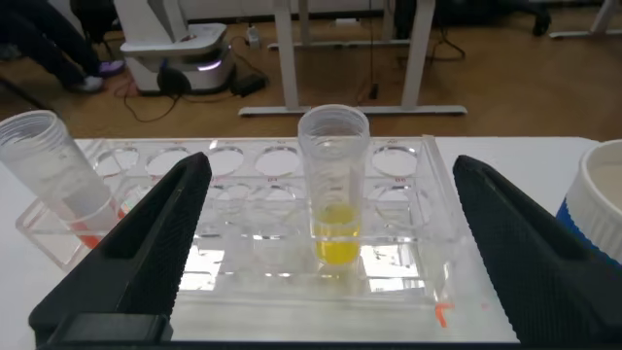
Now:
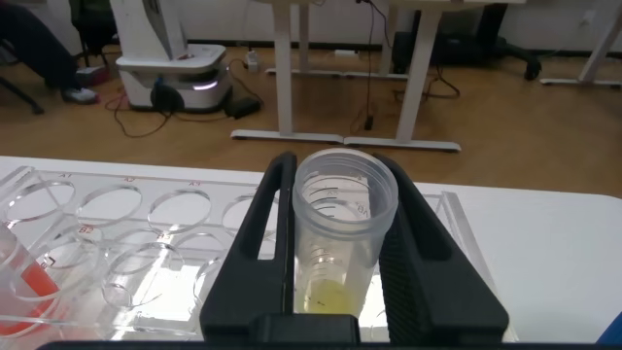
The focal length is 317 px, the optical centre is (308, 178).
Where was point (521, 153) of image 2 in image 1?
[528, 111]
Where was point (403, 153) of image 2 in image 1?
[410, 119]
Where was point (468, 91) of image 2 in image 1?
[474, 52]
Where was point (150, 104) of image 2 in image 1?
[157, 88]
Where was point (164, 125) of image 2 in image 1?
[173, 108]
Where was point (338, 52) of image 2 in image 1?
[339, 21]
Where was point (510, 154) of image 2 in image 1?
[517, 113]
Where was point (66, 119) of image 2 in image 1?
[79, 108]
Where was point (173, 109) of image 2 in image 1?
[180, 91]
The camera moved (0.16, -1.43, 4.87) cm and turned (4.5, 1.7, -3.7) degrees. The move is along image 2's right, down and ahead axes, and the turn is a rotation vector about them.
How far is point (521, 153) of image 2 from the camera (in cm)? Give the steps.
Match in image 1: (528, 111)
Lens distortion: small
With the camera's turn undone = (528, 111) rotated by (-4.5, -1.7, 3.7) degrees = (515, 151)
Disparity in x = 515 - 521 = -6 px, too small to triangulate
Depth ≈ 161.5 cm
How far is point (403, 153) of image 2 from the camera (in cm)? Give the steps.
Match in image 1: (410, 119)
Lens distortion: small
With the camera's turn undone = (410, 119) rotated by (-4.5, -1.7, 3.7) degrees = (401, 151)
Disparity in x = 401 - 403 = -2 px, too small to triangulate
Depth ≈ 160.1 cm
